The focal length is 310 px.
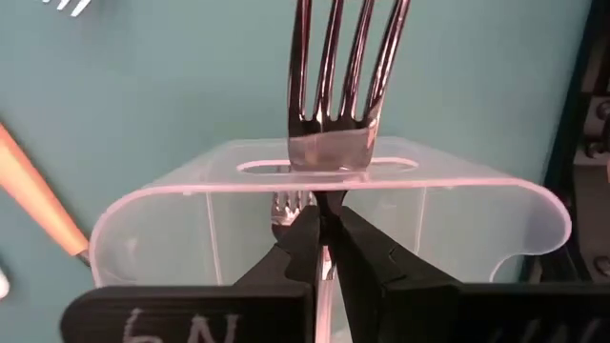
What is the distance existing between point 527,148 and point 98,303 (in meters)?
0.207

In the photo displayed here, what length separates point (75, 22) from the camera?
0.509ft

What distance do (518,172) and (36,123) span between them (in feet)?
0.892

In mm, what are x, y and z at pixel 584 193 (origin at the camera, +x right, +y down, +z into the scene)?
(143, 13, 157)

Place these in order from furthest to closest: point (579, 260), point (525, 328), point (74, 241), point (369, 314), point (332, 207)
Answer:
point (74, 241) → point (579, 260) → point (332, 207) → point (369, 314) → point (525, 328)

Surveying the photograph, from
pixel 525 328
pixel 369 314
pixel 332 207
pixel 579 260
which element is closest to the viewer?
pixel 525 328

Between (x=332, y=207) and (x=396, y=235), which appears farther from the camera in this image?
(x=396, y=235)

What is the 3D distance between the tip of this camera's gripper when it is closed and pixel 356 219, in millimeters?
17

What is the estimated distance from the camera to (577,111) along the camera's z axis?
0.160 m

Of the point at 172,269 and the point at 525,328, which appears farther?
the point at 172,269

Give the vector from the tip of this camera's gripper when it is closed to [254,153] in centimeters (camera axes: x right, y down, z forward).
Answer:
(-3.6, -2.7, 5.3)

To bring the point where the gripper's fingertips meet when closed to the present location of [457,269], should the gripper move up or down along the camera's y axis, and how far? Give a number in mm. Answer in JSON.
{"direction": "down", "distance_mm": 43}

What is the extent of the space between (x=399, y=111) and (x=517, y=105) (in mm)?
65

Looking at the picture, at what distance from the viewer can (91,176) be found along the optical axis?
0.581 ft

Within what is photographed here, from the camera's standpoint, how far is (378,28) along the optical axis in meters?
0.155

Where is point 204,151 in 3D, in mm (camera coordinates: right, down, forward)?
(-56, -10, 175)

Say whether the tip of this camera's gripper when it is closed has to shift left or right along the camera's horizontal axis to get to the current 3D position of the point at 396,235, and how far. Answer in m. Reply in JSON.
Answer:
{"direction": "right", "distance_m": 0.046}

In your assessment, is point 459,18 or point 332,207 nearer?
point 332,207

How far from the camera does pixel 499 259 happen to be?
189mm

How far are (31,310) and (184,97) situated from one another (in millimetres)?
175

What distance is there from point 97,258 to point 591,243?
0.868 ft

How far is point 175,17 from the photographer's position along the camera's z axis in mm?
155

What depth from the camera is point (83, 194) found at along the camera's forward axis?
180 mm

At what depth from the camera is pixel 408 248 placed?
0.189m

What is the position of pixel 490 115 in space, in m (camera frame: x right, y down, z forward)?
(0.103, -0.029, 0.170)

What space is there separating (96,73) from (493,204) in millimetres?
230

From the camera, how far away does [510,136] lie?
0.173 metres
